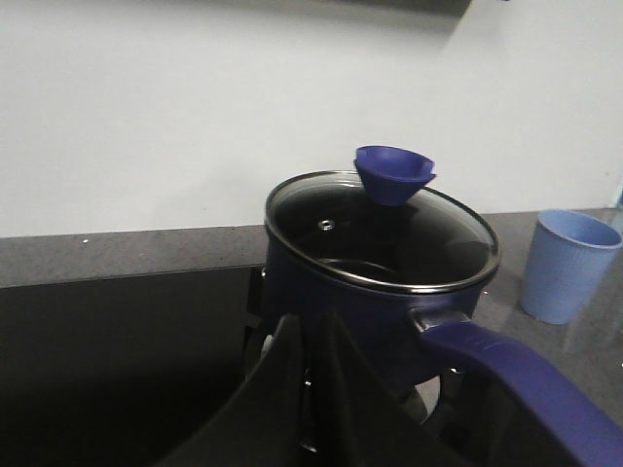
From which side of the photo should a sideways-moving cover start so that the long blue handle @ <470, 347> stays visible longer than the pale blue ribbed cup @ <574, 247>, right or left? -> Right
Using top-left origin pixel coordinates, which of the long blue handle @ <470, 347> or the pale blue ribbed cup @ <574, 247> has the maximum vertical coordinate? -> The long blue handle
Compared with the pale blue ribbed cup @ <574, 247>, which side edge of the frame is the long blue handle @ <470, 347> farther from, right or left? -> Right
